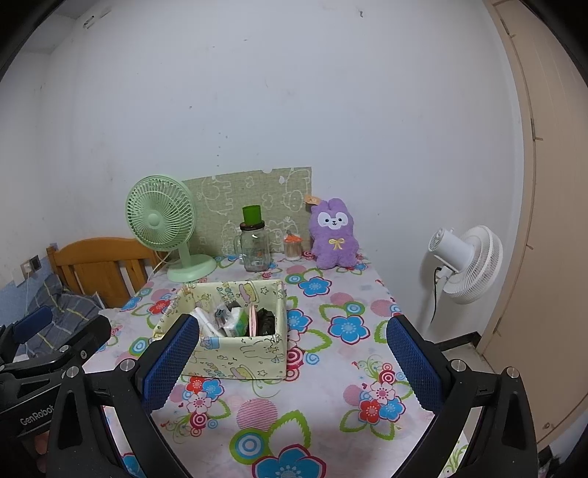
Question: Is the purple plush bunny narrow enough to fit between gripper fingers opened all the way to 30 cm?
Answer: Yes

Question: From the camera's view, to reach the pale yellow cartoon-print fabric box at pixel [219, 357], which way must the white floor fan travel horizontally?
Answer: left

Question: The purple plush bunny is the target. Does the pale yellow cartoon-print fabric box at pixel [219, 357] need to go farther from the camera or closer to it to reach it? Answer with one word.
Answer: farther

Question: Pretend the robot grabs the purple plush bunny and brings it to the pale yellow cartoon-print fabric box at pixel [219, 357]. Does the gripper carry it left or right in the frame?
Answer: left

